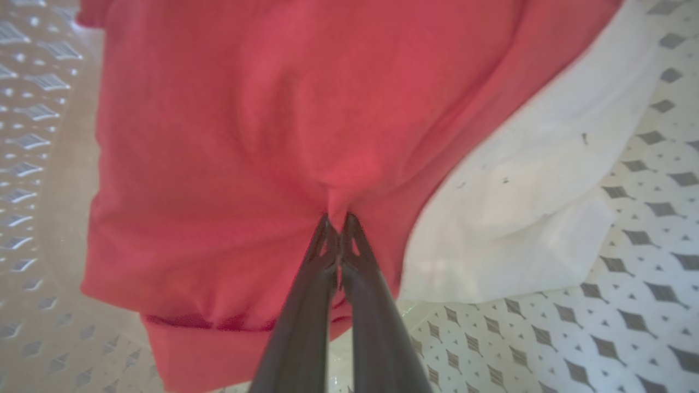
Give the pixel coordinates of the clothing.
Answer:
[262,109]

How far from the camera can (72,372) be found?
0.388ft

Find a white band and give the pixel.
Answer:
(524, 207)

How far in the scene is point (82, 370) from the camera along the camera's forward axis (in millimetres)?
121

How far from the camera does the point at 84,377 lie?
0.121m
